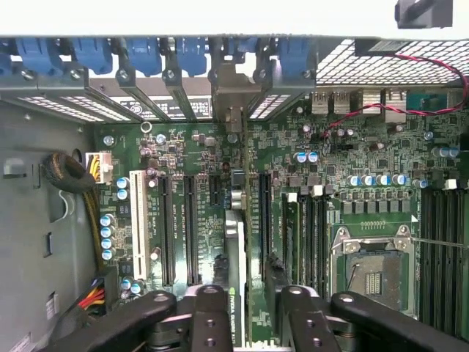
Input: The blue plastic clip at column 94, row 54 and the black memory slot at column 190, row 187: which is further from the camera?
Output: From the camera's viewpoint, the farther of the blue plastic clip at column 94, row 54 and the black memory slot at column 190, row 187 is the black memory slot.
